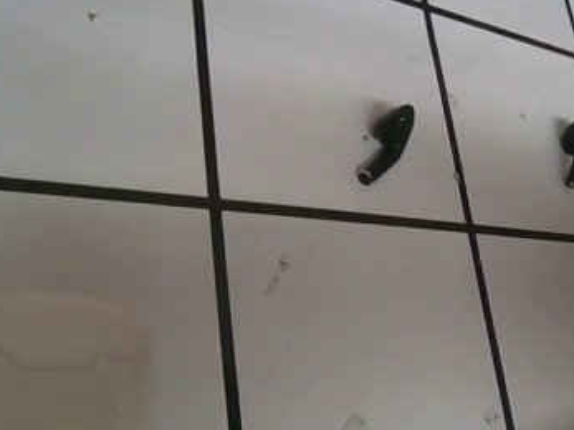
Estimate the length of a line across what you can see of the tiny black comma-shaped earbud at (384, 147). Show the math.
Actual size ≈ 2.9 cm
Endpoints: (373, 182), (398, 107)
Apparent size = √((398 - 373)² + (182 - 107)²) = 79 px
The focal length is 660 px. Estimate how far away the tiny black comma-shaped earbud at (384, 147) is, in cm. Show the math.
Distance = focal length × actual size / apparent size = 660 × 2.9 / 79 = 24.2 cm
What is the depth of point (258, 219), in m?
0.199
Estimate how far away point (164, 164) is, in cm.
18.8
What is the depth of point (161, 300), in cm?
17.5
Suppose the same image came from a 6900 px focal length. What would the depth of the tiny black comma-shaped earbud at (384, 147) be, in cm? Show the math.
Distance = focal length × actual size / apparent size = 6900 × 2.9 / 79 = 253.3 cm
